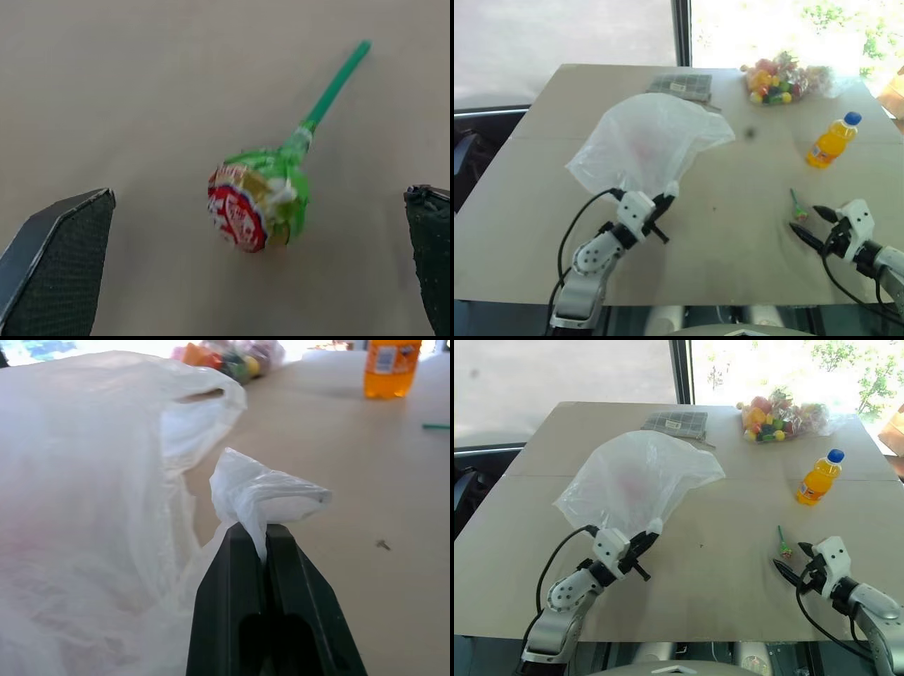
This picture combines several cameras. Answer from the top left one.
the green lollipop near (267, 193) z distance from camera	0.089m
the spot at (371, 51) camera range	0.137m
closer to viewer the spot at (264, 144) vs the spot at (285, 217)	the spot at (285, 217)
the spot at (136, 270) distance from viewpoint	0.100m
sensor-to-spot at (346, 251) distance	0.101m
